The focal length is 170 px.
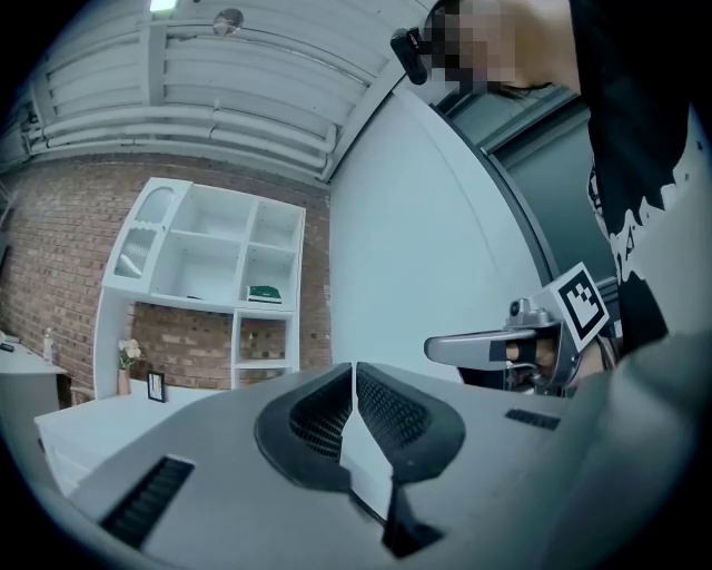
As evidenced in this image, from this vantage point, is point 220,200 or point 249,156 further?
point 249,156

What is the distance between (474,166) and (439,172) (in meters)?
0.146

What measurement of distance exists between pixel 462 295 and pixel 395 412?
477 millimetres

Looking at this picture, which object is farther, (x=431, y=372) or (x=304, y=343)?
(x=304, y=343)

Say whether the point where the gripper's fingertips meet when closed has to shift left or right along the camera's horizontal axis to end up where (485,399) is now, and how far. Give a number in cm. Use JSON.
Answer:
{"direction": "right", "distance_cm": 4.4}

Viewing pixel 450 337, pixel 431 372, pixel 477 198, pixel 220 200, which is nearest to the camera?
pixel 450 337

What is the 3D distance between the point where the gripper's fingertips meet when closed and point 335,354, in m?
1.062

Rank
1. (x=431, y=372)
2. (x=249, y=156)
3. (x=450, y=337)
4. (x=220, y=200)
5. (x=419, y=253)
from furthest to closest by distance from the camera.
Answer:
(x=249, y=156) > (x=220, y=200) > (x=419, y=253) > (x=431, y=372) > (x=450, y=337)

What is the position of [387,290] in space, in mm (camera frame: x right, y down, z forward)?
(142, 32, 732)

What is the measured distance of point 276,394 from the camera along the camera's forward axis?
65 millimetres

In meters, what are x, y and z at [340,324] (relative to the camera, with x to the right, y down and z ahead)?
(-0.093, 0.267, 1.053)

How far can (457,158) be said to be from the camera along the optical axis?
18.39 inches

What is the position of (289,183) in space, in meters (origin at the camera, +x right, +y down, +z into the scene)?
(-0.613, -0.934, 1.376)

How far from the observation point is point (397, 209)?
731 millimetres

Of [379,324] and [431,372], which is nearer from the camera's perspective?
[431,372]

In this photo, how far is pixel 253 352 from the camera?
86.1 cm

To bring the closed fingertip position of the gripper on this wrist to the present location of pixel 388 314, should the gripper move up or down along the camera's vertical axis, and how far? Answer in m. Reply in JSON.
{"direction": "down", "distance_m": 0.083}

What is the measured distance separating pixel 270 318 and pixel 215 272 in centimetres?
43.5

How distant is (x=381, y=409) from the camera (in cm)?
8.3

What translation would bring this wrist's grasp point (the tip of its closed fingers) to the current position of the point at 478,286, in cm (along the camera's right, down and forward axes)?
(33.4, -4.3, 29.5)

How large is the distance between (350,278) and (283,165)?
119.0cm

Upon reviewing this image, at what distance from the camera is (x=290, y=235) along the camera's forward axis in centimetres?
114.3

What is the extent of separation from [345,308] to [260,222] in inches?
32.07

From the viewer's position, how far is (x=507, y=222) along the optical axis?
1.115ft

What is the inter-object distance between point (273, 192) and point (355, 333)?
1.319m

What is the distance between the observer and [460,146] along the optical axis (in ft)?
1.491

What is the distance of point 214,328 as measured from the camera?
0.776m
